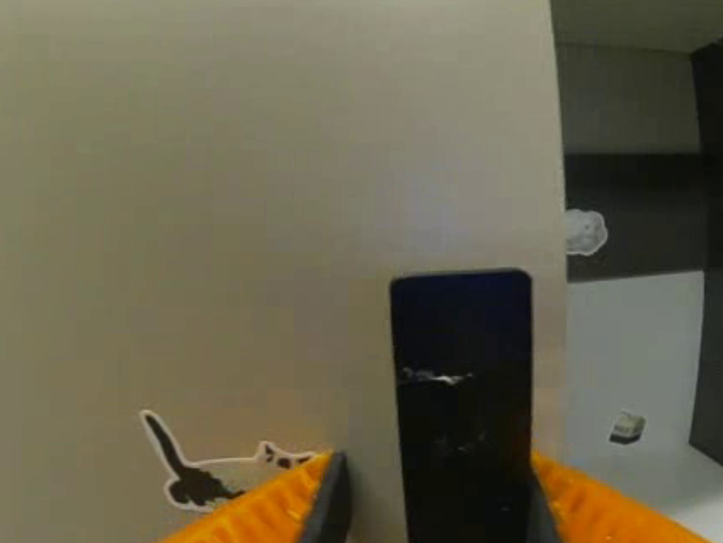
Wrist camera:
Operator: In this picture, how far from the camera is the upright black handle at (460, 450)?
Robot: 4.6 in
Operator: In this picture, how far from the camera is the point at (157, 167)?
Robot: 5.7 in
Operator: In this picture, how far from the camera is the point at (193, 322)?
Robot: 5.9 in
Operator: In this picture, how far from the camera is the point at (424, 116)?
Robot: 5.5 in
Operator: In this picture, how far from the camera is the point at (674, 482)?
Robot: 16.4 in
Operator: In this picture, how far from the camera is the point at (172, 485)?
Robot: 6.3 in
